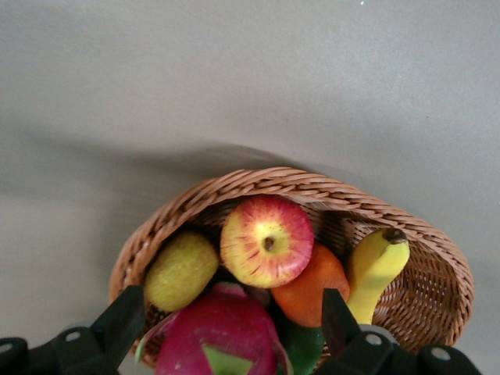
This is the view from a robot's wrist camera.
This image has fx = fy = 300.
> To push the apple closer to the yellow-green fruit near (180, 270), which way in the camera image should the gripper shove it, right or left?
Left
> If the photo is trimmed a little at a time from the bottom, which of the apple or the dragon fruit near (223, 332) gets cut off first?
The dragon fruit
> Suppose something hits the yellow-green fruit near (180, 270) on the side next to the apple. Does the yellow-green fruit near (180, 270) move right or left in the image?
Left
